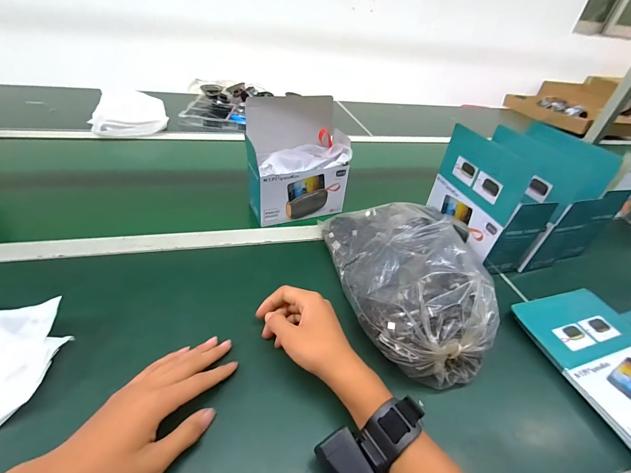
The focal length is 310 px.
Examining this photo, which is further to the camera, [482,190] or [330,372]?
[482,190]

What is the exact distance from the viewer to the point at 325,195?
23.60 inches

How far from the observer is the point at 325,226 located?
55.4 cm

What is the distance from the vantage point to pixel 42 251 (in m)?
0.482

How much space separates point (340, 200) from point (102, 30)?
1633 millimetres

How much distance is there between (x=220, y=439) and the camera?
30.3 centimetres

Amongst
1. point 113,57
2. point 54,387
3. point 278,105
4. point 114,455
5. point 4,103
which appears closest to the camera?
point 114,455

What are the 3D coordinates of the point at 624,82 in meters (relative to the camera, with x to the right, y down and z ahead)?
(1.106, -0.550, 1.116)

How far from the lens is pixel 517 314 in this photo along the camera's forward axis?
444 mm

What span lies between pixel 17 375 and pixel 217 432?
20.6cm

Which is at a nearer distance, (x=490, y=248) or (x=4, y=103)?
(x=490, y=248)

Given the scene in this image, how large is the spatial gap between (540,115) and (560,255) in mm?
1300

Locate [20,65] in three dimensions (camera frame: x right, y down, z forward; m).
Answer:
(-1.093, -0.633, 1.157)

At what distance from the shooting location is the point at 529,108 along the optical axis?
1557 millimetres

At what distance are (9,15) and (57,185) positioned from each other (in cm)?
87.3

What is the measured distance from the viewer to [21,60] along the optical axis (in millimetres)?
1153

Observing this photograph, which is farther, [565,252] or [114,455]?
[565,252]

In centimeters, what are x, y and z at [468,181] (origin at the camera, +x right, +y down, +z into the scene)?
(25.2, -9.0, 51.3)

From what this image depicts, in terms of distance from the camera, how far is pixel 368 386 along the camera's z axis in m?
0.302

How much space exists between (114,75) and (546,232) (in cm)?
201.7

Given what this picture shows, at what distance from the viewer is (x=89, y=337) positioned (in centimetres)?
36.6

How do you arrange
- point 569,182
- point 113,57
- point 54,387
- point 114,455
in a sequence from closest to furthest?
point 114,455 → point 54,387 → point 569,182 → point 113,57

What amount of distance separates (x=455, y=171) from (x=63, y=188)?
0.821m
